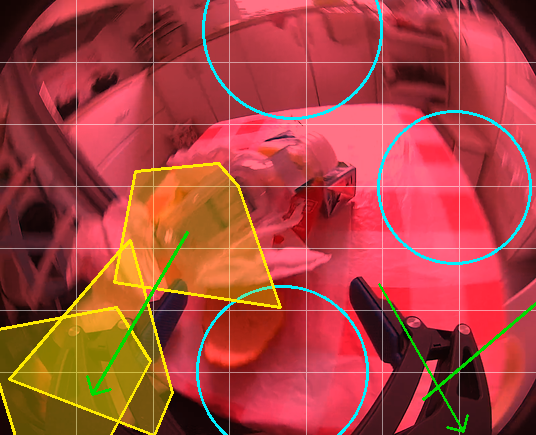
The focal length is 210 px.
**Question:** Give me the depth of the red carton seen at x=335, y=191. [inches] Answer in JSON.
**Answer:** {"answer_in": 7.4}

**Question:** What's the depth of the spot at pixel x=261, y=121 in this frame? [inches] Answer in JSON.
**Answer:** {"answer_in": 15.7}

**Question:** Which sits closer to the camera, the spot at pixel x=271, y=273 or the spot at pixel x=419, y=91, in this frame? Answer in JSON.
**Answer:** {"answer": "spot at pixel x=271, y=273"}

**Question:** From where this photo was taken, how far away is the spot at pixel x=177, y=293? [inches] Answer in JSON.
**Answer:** {"answer_in": 3.9}

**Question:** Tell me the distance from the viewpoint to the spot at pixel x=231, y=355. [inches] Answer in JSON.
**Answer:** {"answer_in": 4.6}

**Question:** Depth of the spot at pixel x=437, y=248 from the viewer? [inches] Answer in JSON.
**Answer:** {"answer_in": 5.6}

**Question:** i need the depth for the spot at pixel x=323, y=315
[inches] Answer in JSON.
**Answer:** {"answer_in": 5.7}

